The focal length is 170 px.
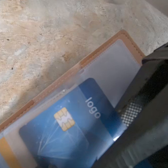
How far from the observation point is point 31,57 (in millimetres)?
122

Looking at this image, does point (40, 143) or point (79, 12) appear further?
point (79, 12)

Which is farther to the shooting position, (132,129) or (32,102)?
(32,102)

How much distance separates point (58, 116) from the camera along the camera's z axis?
0.101 m

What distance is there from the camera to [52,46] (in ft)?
0.448

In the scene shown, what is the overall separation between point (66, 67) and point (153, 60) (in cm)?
6.2

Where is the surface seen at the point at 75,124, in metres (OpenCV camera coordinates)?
(-0.006, 0.023, 0.103)

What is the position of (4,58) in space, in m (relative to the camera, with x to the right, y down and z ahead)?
(-0.057, -0.017, 0.110)

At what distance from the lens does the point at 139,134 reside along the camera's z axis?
0.261 feet

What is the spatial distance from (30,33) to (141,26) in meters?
0.148

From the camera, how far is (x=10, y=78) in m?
0.109

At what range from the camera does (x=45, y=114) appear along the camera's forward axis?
99 mm

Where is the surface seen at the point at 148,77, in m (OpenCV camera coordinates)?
(0.035, -0.004, 0.108)

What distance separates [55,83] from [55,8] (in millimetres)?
68

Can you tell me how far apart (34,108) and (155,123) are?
6.8cm

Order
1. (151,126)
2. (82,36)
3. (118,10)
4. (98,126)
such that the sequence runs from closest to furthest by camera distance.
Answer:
(151,126) < (98,126) < (82,36) < (118,10)

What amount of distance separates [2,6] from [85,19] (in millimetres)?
80

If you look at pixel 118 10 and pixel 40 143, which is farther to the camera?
pixel 118 10

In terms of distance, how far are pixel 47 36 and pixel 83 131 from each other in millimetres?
78

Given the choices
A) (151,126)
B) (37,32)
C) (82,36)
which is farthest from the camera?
(82,36)

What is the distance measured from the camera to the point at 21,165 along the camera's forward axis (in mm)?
92

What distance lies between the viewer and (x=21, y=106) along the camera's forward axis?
0.110m

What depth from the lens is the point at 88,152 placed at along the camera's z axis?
0.336 ft
